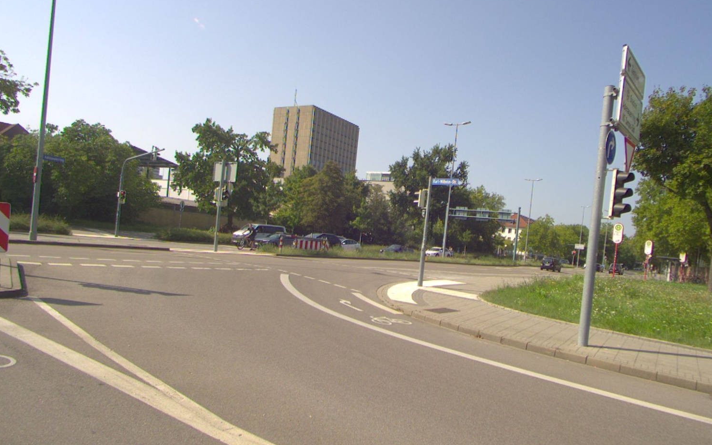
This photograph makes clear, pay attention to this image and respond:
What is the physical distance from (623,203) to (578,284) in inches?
367

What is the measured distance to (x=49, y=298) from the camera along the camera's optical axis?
7770 mm

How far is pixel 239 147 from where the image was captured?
179 ft

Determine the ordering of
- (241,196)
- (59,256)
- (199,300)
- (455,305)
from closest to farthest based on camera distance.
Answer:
(199,300) < (455,305) < (59,256) < (241,196)

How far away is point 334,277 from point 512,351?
335 inches

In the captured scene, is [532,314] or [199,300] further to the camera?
[532,314]

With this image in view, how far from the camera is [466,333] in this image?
9241mm

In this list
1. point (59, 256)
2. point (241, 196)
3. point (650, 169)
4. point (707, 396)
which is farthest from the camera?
point (241, 196)

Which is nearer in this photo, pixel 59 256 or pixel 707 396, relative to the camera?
pixel 707 396

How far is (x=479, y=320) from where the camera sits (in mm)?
10263

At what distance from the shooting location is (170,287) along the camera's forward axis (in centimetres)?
1042

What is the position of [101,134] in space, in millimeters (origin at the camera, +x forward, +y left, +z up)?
(38844, 20144, 6623)

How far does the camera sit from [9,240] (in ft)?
25.8

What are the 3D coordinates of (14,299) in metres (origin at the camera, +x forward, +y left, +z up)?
(7.33, 5.14, -1.13)

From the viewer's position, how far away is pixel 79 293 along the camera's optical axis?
8413 mm

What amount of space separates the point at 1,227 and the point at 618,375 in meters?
9.86

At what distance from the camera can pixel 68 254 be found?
48.3 feet

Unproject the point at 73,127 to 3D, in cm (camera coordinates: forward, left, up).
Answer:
(3851, 2210, 710)

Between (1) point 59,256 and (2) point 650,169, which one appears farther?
(2) point 650,169

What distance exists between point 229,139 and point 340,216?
20.6 meters

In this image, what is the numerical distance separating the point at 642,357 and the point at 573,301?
206 inches

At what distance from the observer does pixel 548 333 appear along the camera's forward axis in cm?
936

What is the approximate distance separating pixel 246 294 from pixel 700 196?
21.2 metres
